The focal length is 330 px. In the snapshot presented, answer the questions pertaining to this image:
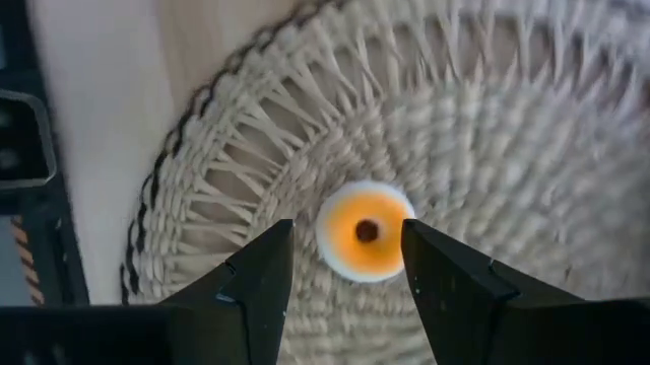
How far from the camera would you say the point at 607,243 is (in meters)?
0.176

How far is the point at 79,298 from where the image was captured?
17.4cm

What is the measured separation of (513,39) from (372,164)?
0.324 ft

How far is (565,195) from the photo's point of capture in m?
0.174

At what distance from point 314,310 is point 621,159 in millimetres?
182

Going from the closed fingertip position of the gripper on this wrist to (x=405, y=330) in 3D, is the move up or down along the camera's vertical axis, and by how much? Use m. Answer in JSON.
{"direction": "down", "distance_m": 0.062}

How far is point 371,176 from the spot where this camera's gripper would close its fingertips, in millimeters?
67

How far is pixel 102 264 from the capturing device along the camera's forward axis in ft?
0.570

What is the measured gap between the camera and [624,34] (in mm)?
171

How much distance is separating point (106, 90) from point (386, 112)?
0.483 ft

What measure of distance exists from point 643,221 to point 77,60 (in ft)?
1.029

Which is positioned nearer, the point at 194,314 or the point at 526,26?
the point at 194,314

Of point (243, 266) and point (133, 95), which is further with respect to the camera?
point (133, 95)

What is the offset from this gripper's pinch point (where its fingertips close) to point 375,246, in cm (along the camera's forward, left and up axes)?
(4.8, -1.4, -1.3)

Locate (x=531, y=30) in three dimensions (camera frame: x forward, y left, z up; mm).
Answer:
(170, -109, 78)

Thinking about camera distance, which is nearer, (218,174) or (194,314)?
(194,314)

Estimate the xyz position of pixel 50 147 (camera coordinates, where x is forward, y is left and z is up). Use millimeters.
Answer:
(167, 139, 17)

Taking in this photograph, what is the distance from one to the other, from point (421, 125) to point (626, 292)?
0.476 feet

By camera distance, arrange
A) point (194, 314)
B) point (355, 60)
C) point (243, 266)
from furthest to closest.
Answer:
point (355, 60)
point (243, 266)
point (194, 314)

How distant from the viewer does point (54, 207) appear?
6.69 inches

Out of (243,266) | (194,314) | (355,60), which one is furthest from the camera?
(355,60)

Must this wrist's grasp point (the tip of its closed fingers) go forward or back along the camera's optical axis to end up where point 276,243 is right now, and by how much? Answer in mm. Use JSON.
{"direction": "back", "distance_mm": 26}

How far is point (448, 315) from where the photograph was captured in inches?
3.06

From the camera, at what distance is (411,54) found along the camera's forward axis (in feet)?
0.557

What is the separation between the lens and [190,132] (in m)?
0.169

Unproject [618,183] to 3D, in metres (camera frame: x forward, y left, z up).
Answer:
(0.175, -0.158, -0.002)
